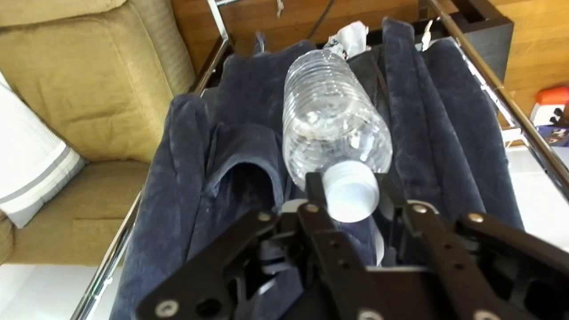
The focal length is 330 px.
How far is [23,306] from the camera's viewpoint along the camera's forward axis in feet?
4.874

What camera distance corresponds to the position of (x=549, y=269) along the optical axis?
0.095 meters

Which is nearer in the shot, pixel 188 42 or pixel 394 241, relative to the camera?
pixel 394 241

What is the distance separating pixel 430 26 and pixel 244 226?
907 millimetres

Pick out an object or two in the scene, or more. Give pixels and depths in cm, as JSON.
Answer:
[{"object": "bottle", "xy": [333, 115], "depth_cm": 17.9}]

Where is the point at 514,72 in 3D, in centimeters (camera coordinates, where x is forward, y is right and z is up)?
(134.4, 93.5, 36.7)

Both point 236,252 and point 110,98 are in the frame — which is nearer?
point 236,252

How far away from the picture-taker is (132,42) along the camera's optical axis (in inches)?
36.83

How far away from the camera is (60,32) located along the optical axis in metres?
0.883

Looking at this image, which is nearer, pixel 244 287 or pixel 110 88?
pixel 244 287

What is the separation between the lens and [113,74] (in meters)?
0.949

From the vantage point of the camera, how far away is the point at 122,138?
1.125 metres

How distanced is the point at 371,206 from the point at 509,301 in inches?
2.45

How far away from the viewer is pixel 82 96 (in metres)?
1.017

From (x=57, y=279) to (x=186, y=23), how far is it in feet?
4.332

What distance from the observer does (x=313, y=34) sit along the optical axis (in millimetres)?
1284

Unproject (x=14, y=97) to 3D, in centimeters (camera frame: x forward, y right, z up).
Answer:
(103.5, -86.3, 20.3)

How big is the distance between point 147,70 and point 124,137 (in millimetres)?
267
